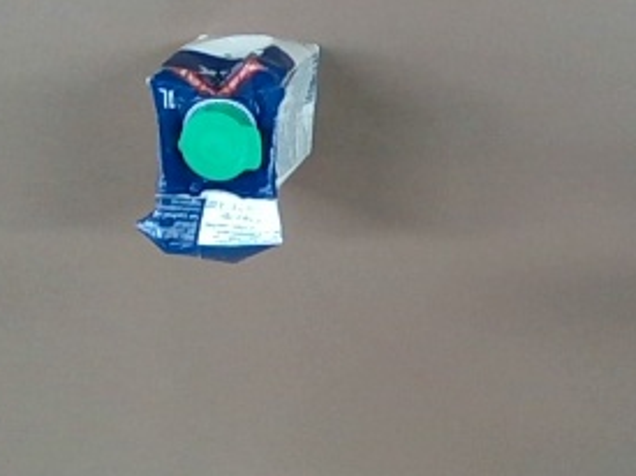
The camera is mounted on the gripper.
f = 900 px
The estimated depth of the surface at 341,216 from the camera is 0.583m.
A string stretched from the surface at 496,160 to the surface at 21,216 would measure 0.308m.
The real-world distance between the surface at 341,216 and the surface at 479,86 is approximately 0.122m.
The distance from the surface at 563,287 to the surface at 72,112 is 0.337m.
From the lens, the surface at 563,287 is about 0.590m away.
